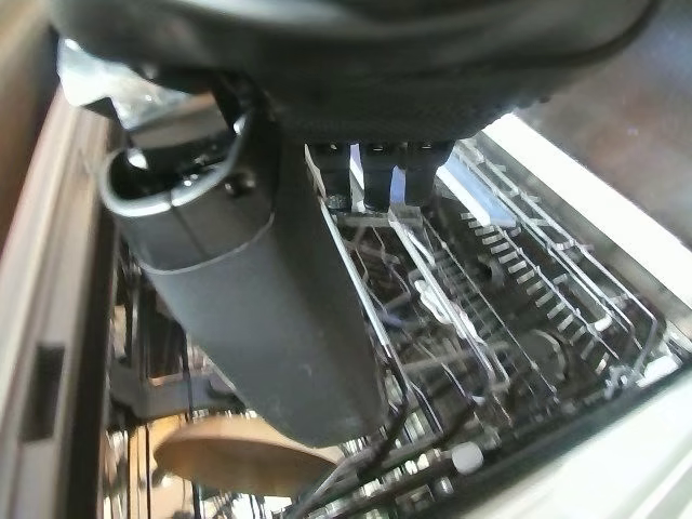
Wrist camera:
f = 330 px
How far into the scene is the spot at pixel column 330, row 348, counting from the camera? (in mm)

Roughly 73 millimetres from the viewpoint.

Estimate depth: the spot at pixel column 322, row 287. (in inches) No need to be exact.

Around 3 inches.

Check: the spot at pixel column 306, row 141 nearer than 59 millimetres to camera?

nope

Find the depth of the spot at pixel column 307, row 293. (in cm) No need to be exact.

6 centimetres.

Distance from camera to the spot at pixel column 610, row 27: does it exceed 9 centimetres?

nope

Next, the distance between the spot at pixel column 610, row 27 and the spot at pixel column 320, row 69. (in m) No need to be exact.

Estimated: 0.04 metres.

